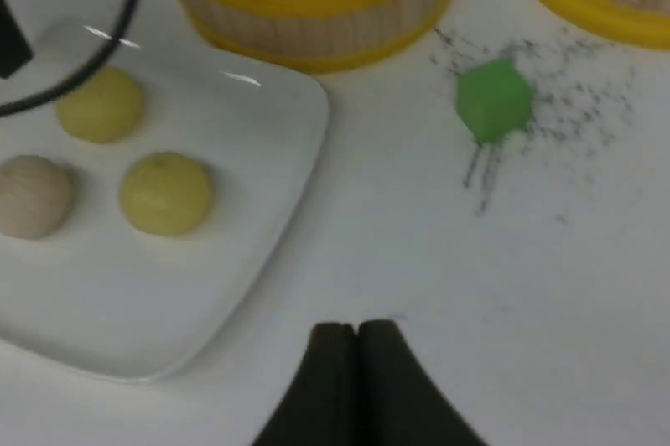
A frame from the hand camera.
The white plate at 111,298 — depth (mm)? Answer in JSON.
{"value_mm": 445}
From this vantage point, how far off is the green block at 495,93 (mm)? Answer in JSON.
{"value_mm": 465}
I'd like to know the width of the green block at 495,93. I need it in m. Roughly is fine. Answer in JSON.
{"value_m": 0.05}
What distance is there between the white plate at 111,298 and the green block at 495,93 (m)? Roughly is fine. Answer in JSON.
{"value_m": 0.26}
